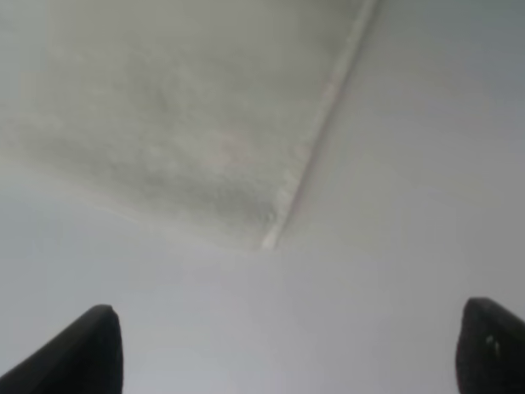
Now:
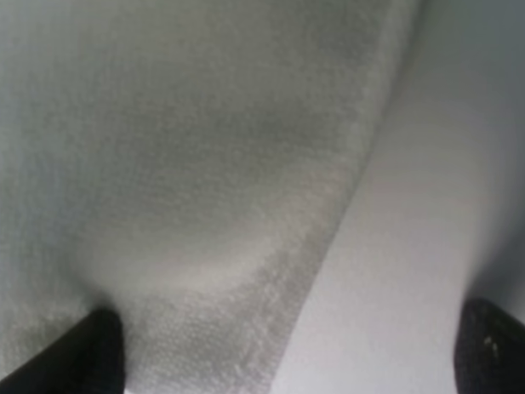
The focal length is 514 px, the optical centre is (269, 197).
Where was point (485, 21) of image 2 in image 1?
[404, 38]
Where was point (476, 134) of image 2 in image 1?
[395, 90]
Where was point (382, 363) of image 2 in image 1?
[334, 212]
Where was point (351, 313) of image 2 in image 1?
[323, 179]
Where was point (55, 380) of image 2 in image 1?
on the gripper
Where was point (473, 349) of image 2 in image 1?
on the gripper
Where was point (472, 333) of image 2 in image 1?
on the gripper
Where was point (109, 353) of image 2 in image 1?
on the gripper
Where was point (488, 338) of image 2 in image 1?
on the gripper
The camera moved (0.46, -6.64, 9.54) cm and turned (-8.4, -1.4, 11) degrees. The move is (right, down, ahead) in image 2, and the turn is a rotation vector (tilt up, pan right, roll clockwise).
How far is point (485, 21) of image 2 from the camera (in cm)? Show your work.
Match in image 1: (404, 38)
Lens distortion: small
With the camera's turn undone = (404, 38) rotated by (8.4, 1.4, -11) degrees = (384, -76)
Disparity in x = 384 − 485 = -101 px
Pixels from centre = 384 − 269 = 115 px
Depth = (focal length × move right − pixels from centre × move ahead) / disparity = (514 × 0.46 − 115 × 9.54) / (-101) = (236.44 − 1097.1) / (-101) = -860.66 / (-101) = 8.5 cm
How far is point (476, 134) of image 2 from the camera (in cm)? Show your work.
Match in image 1: (395, 90)
Lens distortion: small
With the camera's turn undone = (395, 90) rotated by (8.4, 1.4, -11) degrees = (383, -17)
Disparity in y = -17 − 134 = -151 px
Pixels from centre = -17 − 197 = -214 px
Depth = (focal length × move down − pixels from centre × move ahead) / disparity = (514 × (-6.64) − (-214) × 9.54) / (-151) = (-3412.96 − (-2041.56)) / (-151) = -1371.4 / (-151) = 9.1 cm
